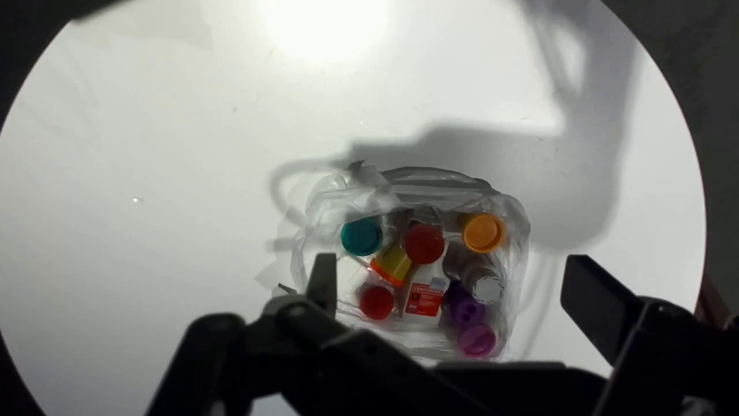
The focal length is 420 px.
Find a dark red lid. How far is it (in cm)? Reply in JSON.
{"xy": [424, 238], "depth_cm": 48.3}
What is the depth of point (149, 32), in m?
0.49
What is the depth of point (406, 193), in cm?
49.9
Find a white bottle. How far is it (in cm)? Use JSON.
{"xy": [427, 285], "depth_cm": 56.9}
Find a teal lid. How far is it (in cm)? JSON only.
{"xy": [360, 231], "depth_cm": 52.2}
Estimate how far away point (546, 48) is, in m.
0.50
